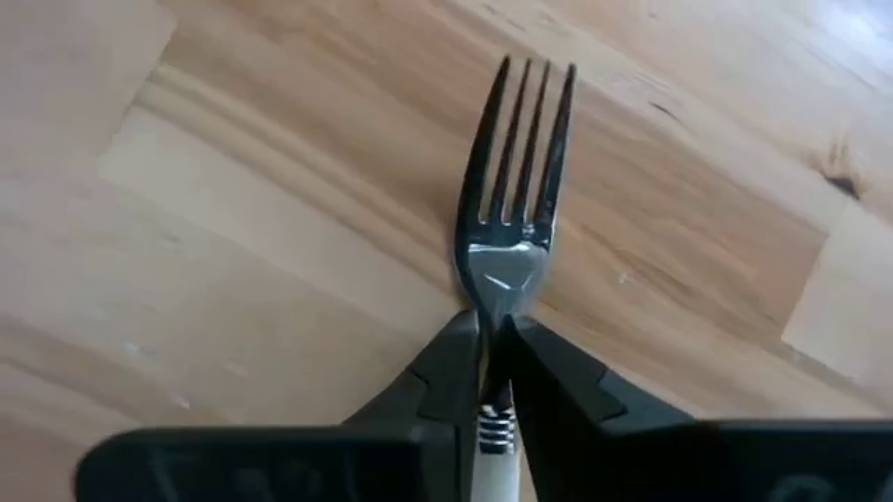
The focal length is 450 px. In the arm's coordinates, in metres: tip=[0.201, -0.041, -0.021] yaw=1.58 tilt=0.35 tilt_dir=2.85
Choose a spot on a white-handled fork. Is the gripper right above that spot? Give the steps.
White-handled fork: pixel (515, 209)
Spot straight below the gripper: (498, 329)
Error right in the picture ≈ 0.002 m
Error up in the picture ≈ 0.028 m
Picture right, in the arm's axes = (cos(yaw), sin(yaw)) = (cos(1.58), sin(1.58)) = (-0.009, 1.000)
Picture up, in the arm's axes = (-sin(yaw), cos(yaw)) = (-1.000, -0.009)
Move = error right * picture right + error up * picture up = 0.002 * (-0.009, 1.000) + 0.028 * (-1.000, -0.009) = (-0.028, 0.002) m
New position = tip + move = (0.201, -0.041) + (-0.028, 0.002) = (0.173, -0.039) m
Length of the move = sqrt((-0.028)^2 + 0.002^2) = 0.028 m
Lined up (within 0.02 m)? 0.028 >= 0.02, so no
